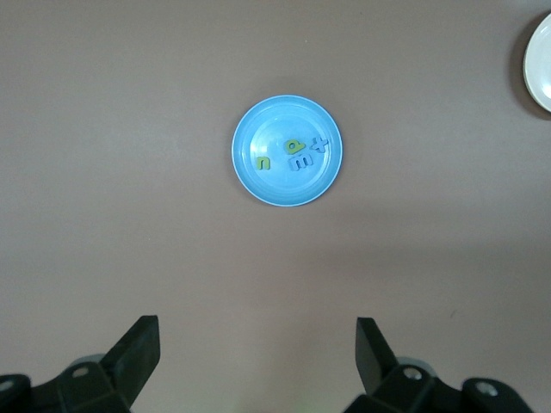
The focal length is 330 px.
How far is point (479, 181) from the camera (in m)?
0.63
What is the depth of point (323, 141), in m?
0.61
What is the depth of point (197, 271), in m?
0.65
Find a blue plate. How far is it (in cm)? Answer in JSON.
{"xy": [287, 144], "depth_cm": 61.1}
